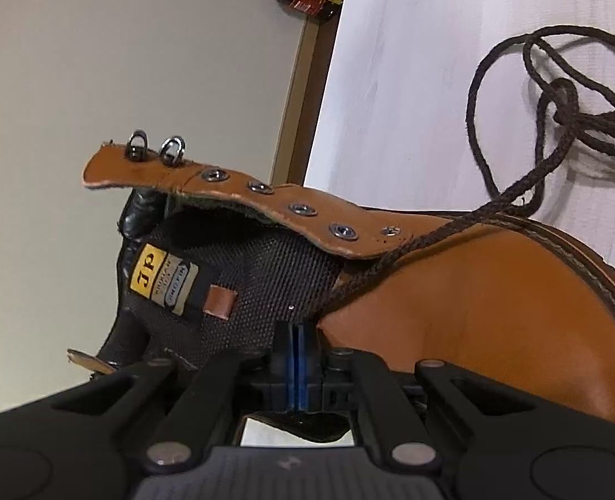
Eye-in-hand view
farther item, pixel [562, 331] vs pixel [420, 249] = pixel [420, 249]
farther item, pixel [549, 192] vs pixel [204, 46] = pixel [204, 46]
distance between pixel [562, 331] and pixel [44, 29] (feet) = 5.8
